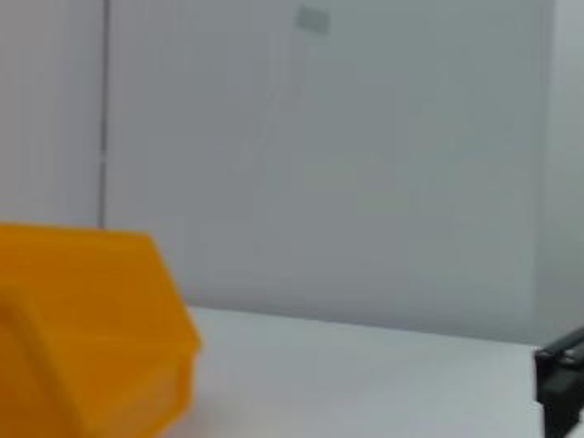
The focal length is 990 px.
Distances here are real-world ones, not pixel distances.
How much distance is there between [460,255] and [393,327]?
0.287ft

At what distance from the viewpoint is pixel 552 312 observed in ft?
7.762

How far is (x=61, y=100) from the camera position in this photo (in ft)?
2.832

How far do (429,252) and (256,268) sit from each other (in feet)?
0.518

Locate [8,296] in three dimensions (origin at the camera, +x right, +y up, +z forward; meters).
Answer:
(-0.121, -0.033, 0.428)

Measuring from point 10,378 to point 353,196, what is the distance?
48.2 centimetres

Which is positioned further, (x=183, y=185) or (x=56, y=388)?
(x=183, y=185)

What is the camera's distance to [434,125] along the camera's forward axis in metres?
0.854

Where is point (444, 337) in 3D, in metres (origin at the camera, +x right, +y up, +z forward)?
(0.125, -0.097, 0.823)

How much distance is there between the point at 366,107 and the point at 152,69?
8.02 inches

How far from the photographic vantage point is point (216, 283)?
36.17 inches

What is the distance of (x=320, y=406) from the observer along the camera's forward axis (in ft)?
2.130

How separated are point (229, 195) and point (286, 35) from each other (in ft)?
0.506

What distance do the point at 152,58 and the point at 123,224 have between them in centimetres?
15.9

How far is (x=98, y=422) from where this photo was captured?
1.435ft

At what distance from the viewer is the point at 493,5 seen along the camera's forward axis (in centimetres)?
83.2

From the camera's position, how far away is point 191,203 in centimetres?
91.6

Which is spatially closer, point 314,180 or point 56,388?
point 56,388

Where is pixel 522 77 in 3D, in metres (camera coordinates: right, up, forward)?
(0.194, 0.119, 0.833)

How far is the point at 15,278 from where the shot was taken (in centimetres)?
56.7

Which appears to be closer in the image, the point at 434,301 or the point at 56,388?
the point at 56,388
